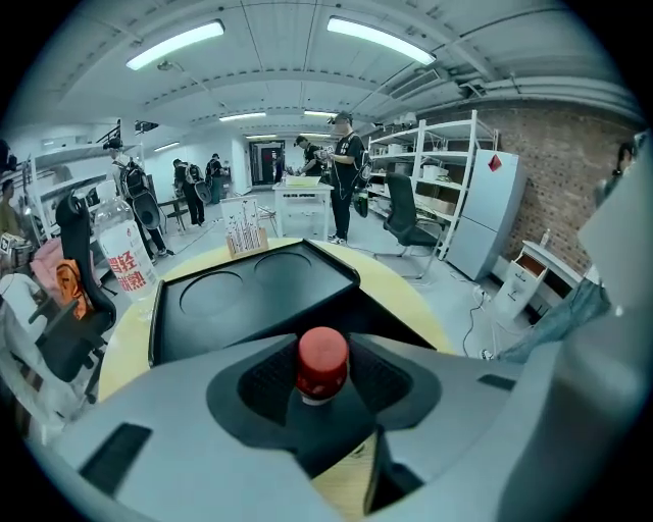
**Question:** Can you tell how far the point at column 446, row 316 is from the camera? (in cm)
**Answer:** Close to 110 cm.

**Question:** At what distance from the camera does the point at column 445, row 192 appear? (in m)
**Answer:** Roughly 2.23 m from the viewpoint.

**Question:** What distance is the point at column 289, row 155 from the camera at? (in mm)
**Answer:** I'd say 4927 mm.

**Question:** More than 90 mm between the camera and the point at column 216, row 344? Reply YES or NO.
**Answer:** YES

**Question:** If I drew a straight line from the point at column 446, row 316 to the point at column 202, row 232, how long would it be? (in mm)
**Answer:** Estimated: 3645 mm.

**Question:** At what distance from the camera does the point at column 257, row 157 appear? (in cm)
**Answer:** Roughly 484 cm.

